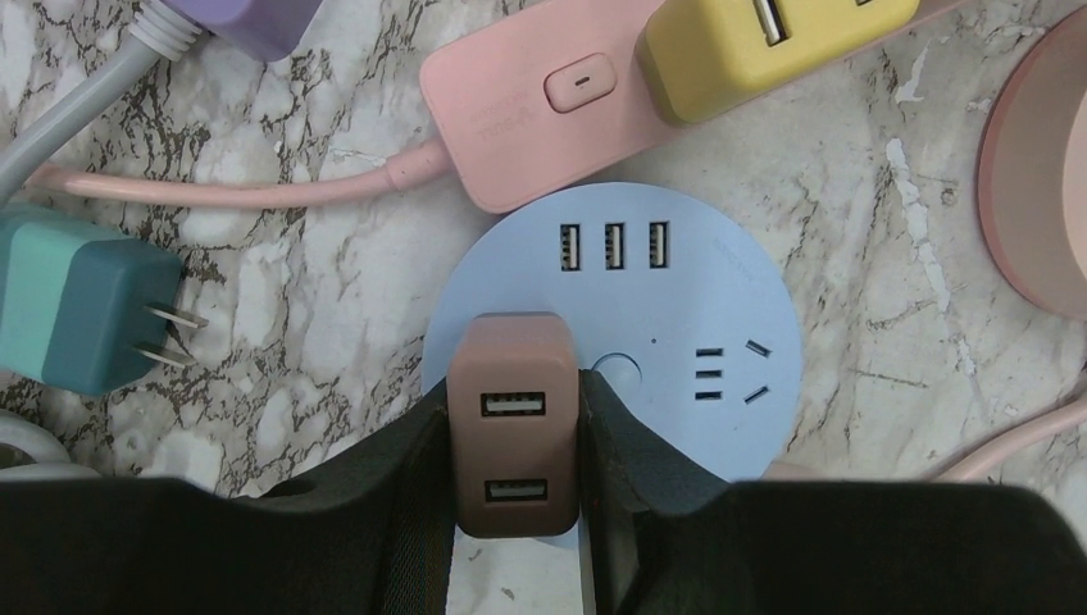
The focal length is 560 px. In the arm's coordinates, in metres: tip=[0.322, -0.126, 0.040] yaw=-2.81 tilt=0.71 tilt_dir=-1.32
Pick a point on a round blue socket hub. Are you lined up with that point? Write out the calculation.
Round blue socket hub: pixel (617, 255)
Spot straight below the gripper: (521, 383)
Gap right in the image: about 0.027 m
Gap up in the image: about 0.034 m
Image right, in the arm's axes = (cos(yaw), sin(yaw)) = (cos(-2.81), sin(-2.81)) = (-0.946, -0.326)
Image up, in the arm's axes = (-sin(yaw), cos(yaw)) = (0.326, -0.946)
Move = gap right * image right + gap up * image up = 0.027 * (-0.946, -0.326) + 0.034 * (0.326, -0.946) = (-0.014, -0.041) m
New position = tip + move = (0.322, -0.126) + (-0.014, -0.041) = (0.308, -0.167) m
Distance to move = sqrt((-0.014)^2 + (-0.041)^2) = 0.043 m
Lined up (within 0.02 m)? 0.043 >= 0.02, so no
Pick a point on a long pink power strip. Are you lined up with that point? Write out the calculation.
Long pink power strip: pixel (533, 128)
Spot straight below the gripper: (521, 383)
Gap right in the image: about 0.004 m
Gap up in the image: about 0.066 m
Image right, in the arm's axes = (cos(yaw), sin(yaw)) = (cos(-2.81), sin(-2.81)) = (-0.946, -0.326)
Image up, in the arm's axes = (-sin(yaw), cos(yaw)) = (0.326, -0.946)
Move = gap right * image right + gap up * image up = 0.004 * (-0.946, -0.326) + 0.066 * (0.326, -0.946) = (0.018, -0.064) m
New position = tip + move = (0.322, -0.126) + (0.018, -0.064) = (0.340, -0.190) m
Distance to move = sqrt(0.018^2 + (-0.064)^2) = 0.066 m
Lined up (within 0.02 m)? 0.066 >= 0.02, so no
